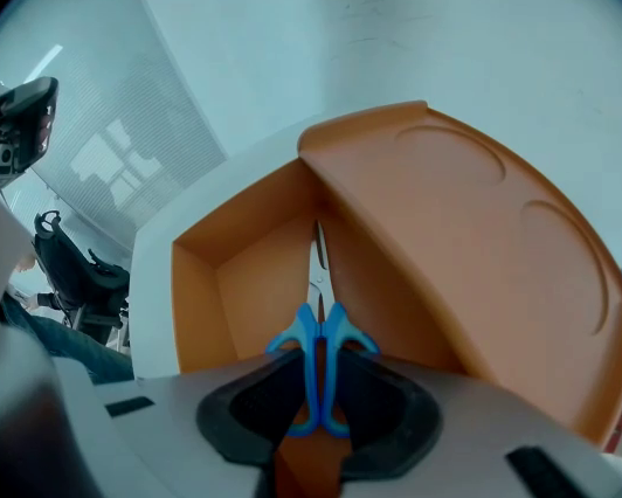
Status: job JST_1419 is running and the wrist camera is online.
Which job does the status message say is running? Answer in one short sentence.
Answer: The job that is running is JST_1419.
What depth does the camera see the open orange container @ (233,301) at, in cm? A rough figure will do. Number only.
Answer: 15
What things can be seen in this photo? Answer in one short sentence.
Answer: There is a pair of blue-handled scissors, an open orange box with its lid, black gripper fingers, a pale tabletop and a black chair in the background.
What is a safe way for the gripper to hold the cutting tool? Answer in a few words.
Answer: By the handles, away from the blades.
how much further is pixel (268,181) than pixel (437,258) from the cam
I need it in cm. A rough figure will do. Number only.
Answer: 8
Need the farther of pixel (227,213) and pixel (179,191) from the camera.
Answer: pixel (179,191)
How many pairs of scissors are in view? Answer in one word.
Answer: One
